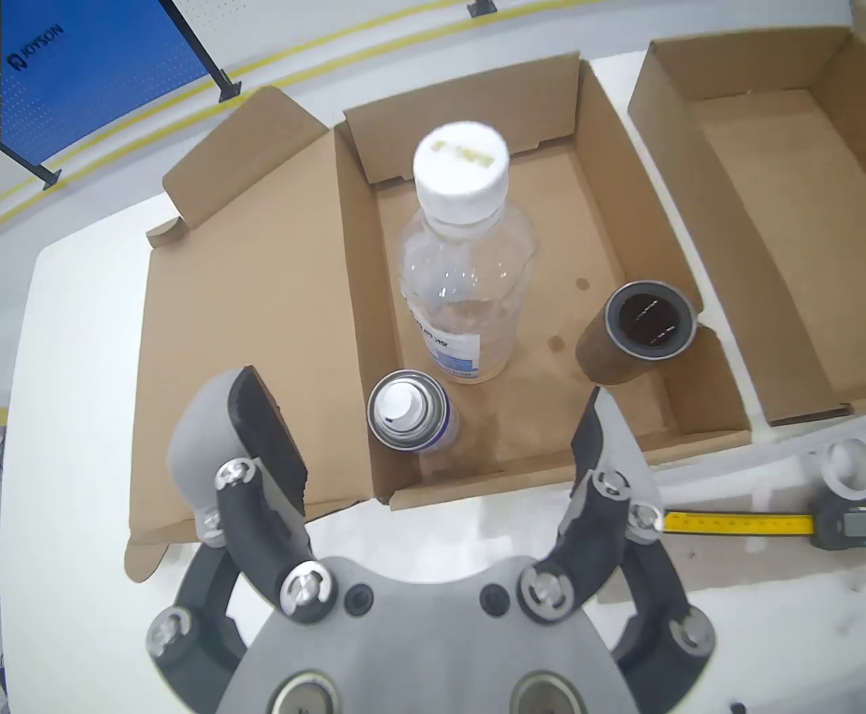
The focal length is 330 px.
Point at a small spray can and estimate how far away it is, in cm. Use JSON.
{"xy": [408, 414], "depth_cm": 15.6}
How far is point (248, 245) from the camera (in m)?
0.294
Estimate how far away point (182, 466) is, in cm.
9.1
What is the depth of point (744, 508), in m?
0.209
